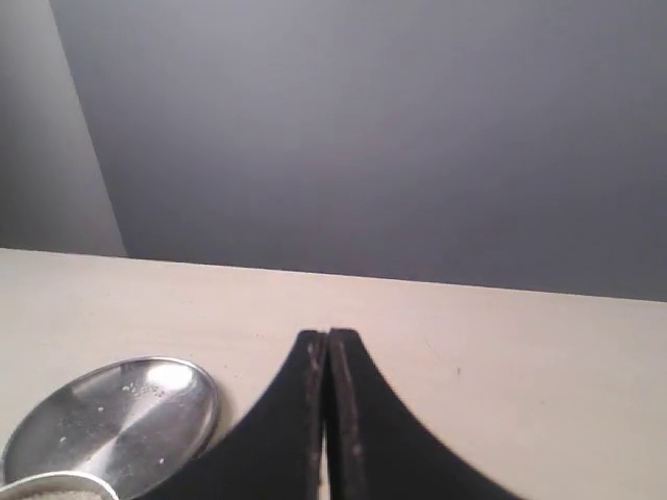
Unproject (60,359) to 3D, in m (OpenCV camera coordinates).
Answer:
(-0.337, 0.163, 0.645)

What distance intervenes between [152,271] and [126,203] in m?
0.296

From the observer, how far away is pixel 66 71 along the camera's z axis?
98.1 cm

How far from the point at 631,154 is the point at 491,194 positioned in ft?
0.675

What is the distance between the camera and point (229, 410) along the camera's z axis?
530 mm

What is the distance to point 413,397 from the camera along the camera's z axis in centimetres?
52.2

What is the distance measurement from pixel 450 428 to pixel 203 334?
332mm

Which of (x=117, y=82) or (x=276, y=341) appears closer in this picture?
(x=276, y=341)

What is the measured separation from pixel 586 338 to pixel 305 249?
0.546 m

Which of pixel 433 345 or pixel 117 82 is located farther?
pixel 117 82

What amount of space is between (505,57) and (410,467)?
2.588 feet

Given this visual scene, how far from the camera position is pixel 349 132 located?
876mm

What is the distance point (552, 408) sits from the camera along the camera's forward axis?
492mm

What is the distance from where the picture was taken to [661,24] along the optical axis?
2.268ft

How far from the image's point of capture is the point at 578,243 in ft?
2.795

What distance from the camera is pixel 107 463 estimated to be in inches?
19.01

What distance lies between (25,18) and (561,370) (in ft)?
3.445

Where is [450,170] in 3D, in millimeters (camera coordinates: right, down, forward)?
(197, -98, 857)

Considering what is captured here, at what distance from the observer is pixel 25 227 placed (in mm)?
1194

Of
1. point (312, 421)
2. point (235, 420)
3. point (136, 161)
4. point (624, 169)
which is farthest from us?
point (136, 161)

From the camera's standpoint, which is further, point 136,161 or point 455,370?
point 136,161

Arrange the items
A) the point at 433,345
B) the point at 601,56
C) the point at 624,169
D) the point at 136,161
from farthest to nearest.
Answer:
the point at 136,161 → the point at 624,169 → the point at 601,56 → the point at 433,345

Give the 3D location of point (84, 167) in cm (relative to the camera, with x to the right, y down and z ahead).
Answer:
(-51.5, -12.9, 107.8)
